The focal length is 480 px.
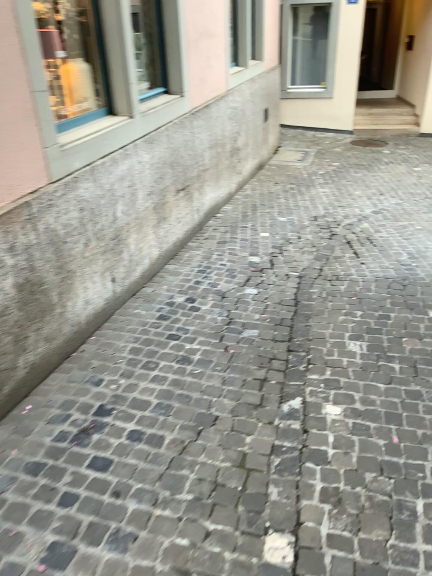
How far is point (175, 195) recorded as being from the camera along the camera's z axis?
4188mm

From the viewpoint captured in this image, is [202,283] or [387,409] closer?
[387,409]

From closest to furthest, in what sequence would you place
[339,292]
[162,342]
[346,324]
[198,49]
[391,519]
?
[391,519]
[162,342]
[346,324]
[339,292]
[198,49]

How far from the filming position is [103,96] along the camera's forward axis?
3268mm

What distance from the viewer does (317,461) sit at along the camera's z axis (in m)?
2.03

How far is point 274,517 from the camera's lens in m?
1.77

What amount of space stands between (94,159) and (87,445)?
1.66 m

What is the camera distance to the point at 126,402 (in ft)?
7.78

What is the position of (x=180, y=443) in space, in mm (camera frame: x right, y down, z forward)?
(-156, 721, 2127)

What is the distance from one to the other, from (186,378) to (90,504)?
0.89 metres

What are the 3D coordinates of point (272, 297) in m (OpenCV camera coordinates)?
(0.42, 0.11, 3.52)

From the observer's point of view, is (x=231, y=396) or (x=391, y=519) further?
(x=231, y=396)

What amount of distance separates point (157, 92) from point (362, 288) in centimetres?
244

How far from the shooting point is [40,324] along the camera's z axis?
2467 mm

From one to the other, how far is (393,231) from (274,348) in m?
2.64

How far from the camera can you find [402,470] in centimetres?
196

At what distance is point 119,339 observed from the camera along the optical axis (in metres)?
2.93

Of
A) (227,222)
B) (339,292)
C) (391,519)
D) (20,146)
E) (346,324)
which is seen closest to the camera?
(391,519)

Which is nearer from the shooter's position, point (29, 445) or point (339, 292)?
point (29, 445)

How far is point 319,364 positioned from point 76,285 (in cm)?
147

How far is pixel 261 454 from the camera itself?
2068 millimetres

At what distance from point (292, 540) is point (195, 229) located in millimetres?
3365

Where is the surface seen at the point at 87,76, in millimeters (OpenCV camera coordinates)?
(-853, -1376, 3193)
